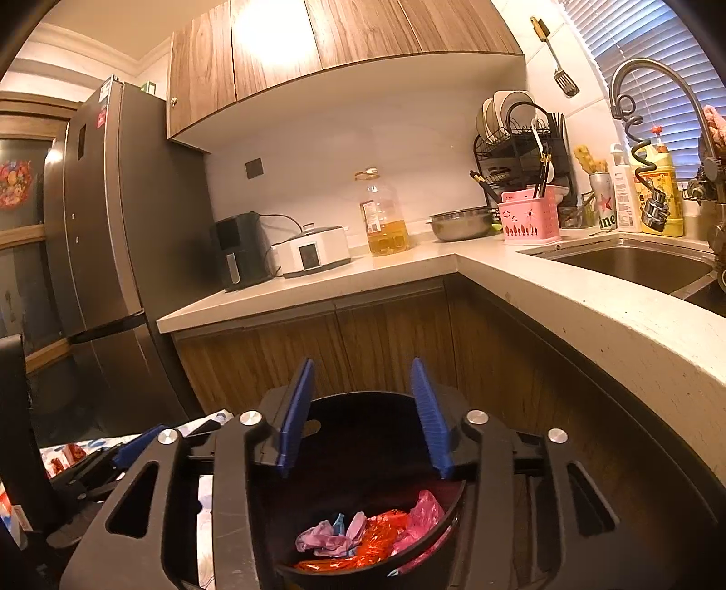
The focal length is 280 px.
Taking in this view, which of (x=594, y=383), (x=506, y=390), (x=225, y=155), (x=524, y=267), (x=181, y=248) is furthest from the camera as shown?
(x=225, y=155)

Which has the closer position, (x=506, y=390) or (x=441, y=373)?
(x=506, y=390)

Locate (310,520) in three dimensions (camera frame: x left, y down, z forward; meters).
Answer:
(0.071, 0.309, 0.294)

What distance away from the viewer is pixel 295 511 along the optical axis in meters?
0.281

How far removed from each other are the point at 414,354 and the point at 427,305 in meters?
0.145

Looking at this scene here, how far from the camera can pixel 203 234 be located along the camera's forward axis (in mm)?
1150

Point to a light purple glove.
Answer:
[326, 538]

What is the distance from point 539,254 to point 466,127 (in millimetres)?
915

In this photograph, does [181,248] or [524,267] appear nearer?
[524,267]

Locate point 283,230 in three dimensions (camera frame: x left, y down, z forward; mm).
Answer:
(360, -310, 1241)

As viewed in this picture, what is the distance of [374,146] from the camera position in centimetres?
114.5

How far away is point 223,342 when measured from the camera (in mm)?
798

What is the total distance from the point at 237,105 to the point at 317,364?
1004mm

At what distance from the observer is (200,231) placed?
112.7cm

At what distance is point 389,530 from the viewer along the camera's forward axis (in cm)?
29.2

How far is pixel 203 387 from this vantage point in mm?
850

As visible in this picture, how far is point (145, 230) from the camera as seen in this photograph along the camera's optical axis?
0.773 metres

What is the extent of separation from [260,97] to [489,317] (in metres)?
1.084
